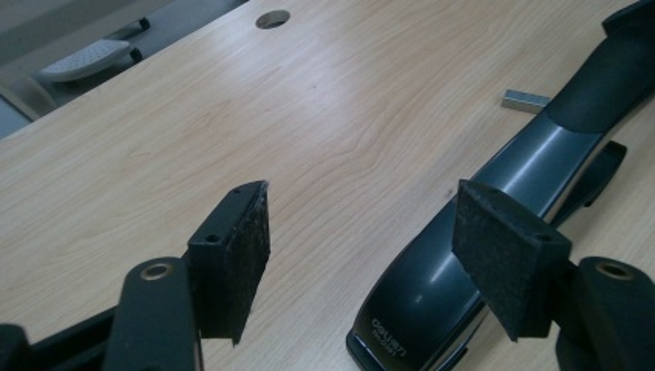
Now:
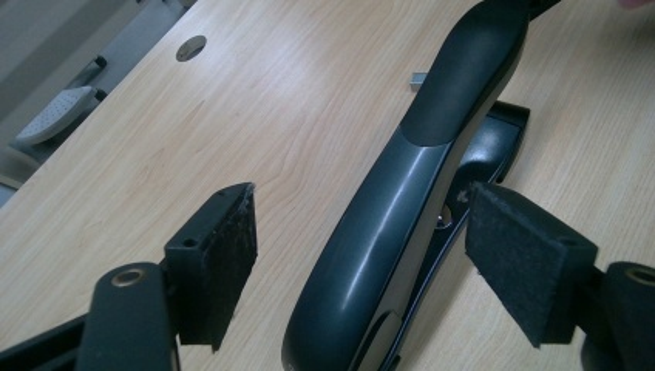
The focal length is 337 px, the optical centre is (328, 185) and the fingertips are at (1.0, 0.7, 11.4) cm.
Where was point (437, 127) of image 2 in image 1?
[590, 117]
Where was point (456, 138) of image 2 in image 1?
[606, 132]
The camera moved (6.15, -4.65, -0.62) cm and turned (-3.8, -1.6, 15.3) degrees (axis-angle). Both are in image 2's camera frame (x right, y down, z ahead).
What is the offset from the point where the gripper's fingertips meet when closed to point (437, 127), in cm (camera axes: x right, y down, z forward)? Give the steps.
Match in image 1: (590, 117)
Lens distortion: small
With the camera's turn undone = (590, 117) rotated by (3.8, 1.6, -15.3) degrees = (580, 20)
Parallax in x = 580 - 437 = 143 px
Pixels from centre = 580 - 328 = 252 px
Depth = (focal length · move right - pixels from centre · move ahead) / parallax = (337 · 6.15 - 252 · (-0.62)) / 143 = (2072.55 - (-156.24)) / 143 = 2228.79 / 143 = 15.6 cm
Right of the camera = (x - centre x) · depth / focal length = (437 - 328) · 15.6 / 337 = 5.0 cm
Down from the camera = (y - centre y) · depth / focal length = (127 - 185) · 15.6 / 337 = -2.7 cm
From the fingertips = (right, down, depth) - fingertips = (5.0, -2.7, 15.6) - (1.0, 0.7, 11.4) = (4.0, -3.4, 4.2) cm
Would the fingertips close on that exact spot? no
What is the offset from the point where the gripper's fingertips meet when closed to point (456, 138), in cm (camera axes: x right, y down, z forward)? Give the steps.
Match in image 1: (606, 132)
Lens distortion: small
With the camera's turn undone = (606, 132) rotated by (3.8, 1.6, -15.3) degrees = (600, 31)
Parallax in x = 600 - 456 = 144 px
Pixels from centre = 600 - 328 = 272 px
Depth = (focal length · move right - pixels from centre · move ahead) / parallax = (337 · 6.15 - 272 · (-0.62)) / 144 = (2072.55 - (-168.64)) / 144 = 2241.19 / 144 = 15.6 cm
Right of the camera = (x - centre x) · depth / focal length = (456 - 328) · 15.6 / 337 = 5.9 cm
Down from the camera = (y - centre y) · depth / focal length = (138 - 185) · 15.6 / 337 = -2.2 cm
From the fingertips = (right, down, depth) - fingertips = (5.9, -2.2, 15.6) - (1.0, 0.7, 11.4) = (4.9, -2.9, 4.2) cm
Would the fingertips close on that exact spot? no
